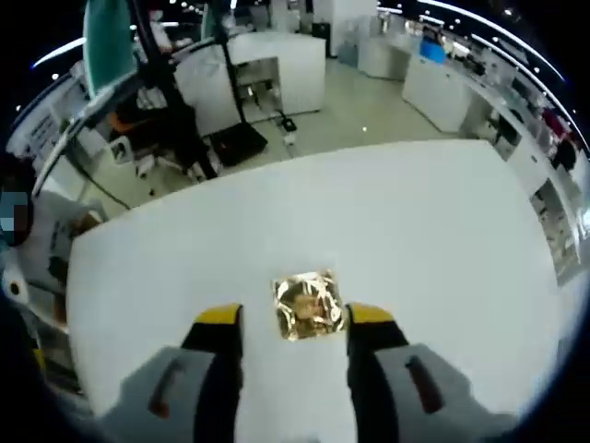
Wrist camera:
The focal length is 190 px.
1. Which is closer: the point at [413, 99], the white table at [442, 240]? Answer in JSON.
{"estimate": "white table at [442, 240]"}
2. What is the distance between the camera and the gold foil packet at [308, 305] (cm)? Answer in JSON.
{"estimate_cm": 17.0}
3. What is the depth separation between the point at [324, 277] and the point at [399, 209], the farther of the two (cm)? Answer in JSON.
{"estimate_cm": 3.6}
4. More than 44 centimetres between the camera and the point at [374, 172]? Answer in JSON.
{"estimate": false}
5. Is the point at [323, 113] nearer to the camera than the point at [377, 96], or the other way round? Answer in JSON.
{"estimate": "point at [323, 113]"}
6. How far off is the point at [387, 318] from whoever took this picture (cm)? Answer in JSON.
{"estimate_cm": 8.6}
7. Distance, the gold foil packet at [308, 305] to the point at [324, 277] (cm)? Answer in JSON.
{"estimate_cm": 3.2}
